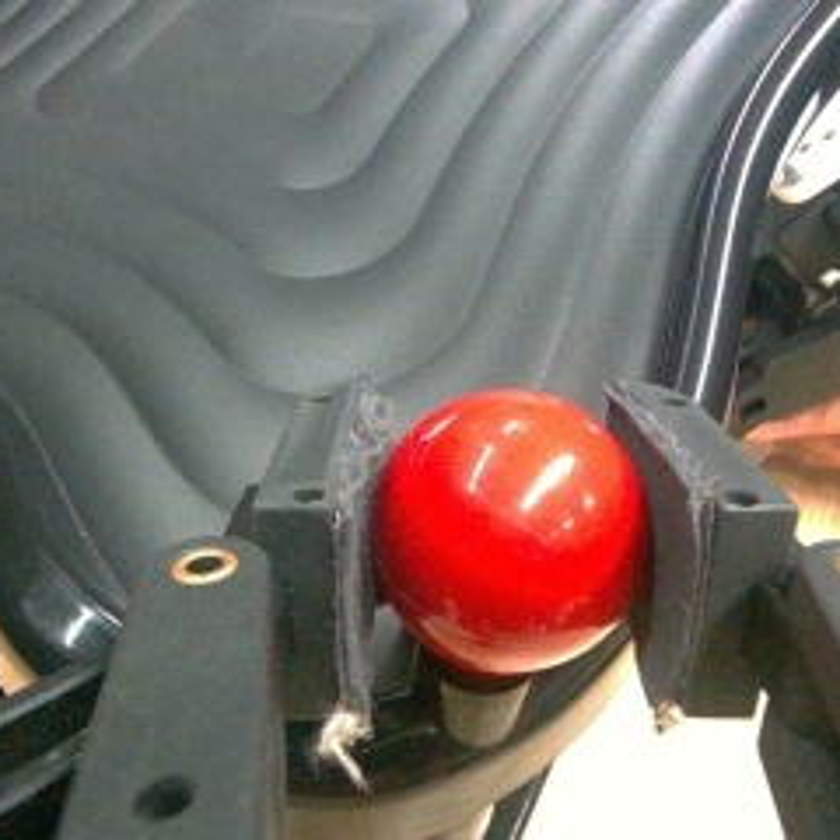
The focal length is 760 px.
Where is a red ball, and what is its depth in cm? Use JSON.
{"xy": [512, 526], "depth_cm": 7.7}
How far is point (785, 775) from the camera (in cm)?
7.0
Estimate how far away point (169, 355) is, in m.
0.162
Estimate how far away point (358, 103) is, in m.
0.203
